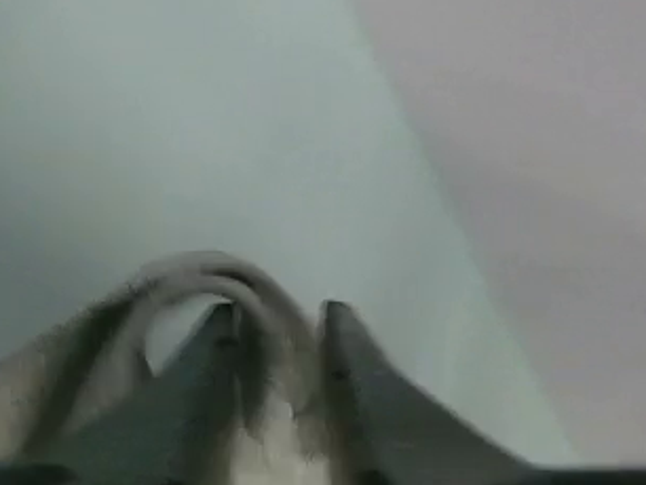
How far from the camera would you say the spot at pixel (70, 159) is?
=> ~334mm
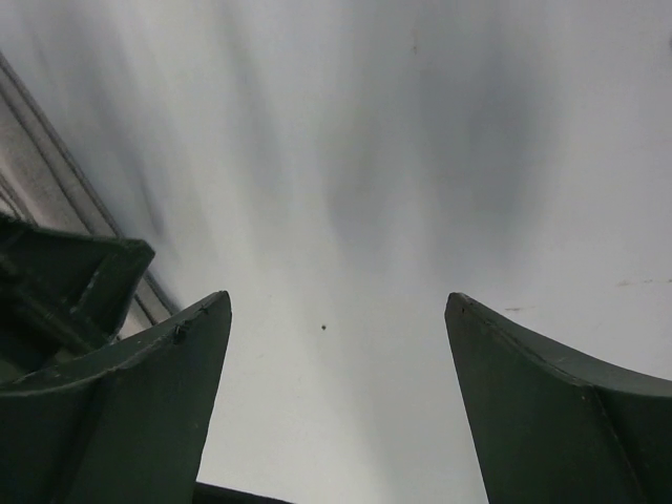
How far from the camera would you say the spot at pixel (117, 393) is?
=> ~75mm
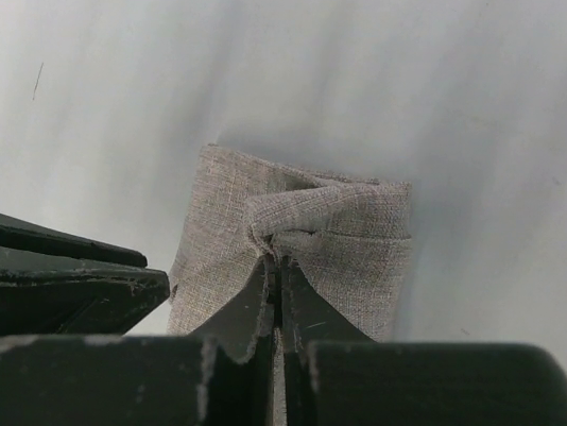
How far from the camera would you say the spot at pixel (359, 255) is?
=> ~154mm
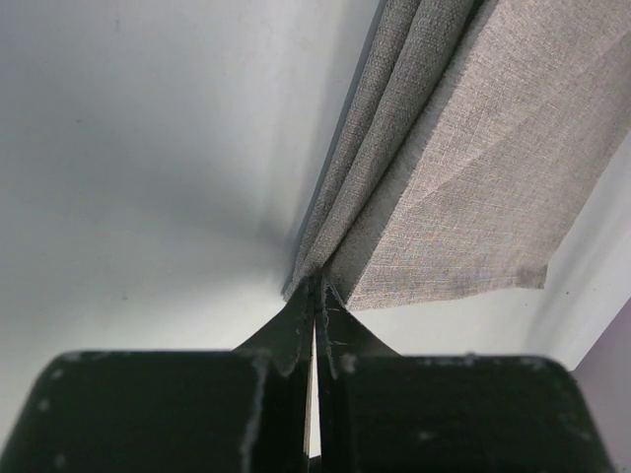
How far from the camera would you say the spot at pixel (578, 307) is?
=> ~483mm
